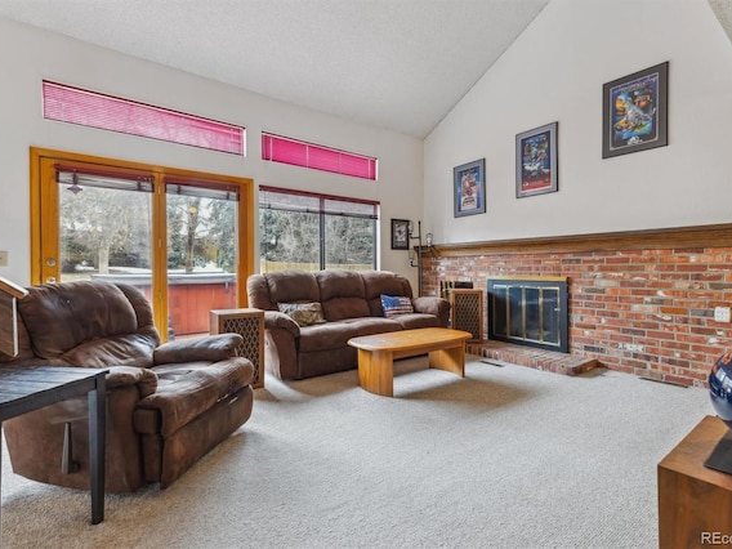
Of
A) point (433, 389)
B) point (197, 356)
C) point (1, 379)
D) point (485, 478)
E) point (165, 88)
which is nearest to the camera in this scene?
point (1, 379)

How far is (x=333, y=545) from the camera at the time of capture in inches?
55.8

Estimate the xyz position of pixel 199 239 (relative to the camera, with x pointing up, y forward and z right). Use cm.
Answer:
(38, 423, -176)

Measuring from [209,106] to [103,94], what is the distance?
3.06 ft

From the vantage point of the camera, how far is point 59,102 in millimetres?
3445

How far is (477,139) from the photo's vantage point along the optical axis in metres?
5.17

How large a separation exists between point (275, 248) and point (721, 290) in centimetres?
430

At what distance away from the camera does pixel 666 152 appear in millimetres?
3444

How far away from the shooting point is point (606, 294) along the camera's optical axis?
3.88 metres

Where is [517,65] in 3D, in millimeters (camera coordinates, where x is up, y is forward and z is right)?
(2477, 4662, 1794)

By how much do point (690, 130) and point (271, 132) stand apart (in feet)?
13.4

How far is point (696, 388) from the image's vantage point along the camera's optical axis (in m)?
3.23

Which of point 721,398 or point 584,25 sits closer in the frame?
point 721,398

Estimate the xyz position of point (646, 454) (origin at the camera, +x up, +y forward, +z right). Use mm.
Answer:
(-940, 2050, 1467)

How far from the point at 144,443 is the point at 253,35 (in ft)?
12.0

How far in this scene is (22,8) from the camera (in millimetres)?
3157

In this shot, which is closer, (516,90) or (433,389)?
(433,389)

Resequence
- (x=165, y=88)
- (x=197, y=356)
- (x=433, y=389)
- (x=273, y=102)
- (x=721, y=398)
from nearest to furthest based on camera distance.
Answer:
(x=721, y=398) < (x=197, y=356) < (x=433, y=389) < (x=165, y=88) < (x=273, y=102)

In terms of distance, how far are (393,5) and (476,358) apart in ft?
12.1

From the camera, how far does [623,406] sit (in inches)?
110

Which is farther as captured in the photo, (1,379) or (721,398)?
(1,379)

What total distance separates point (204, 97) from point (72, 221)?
175 centimetres

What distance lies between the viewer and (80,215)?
3602 mm
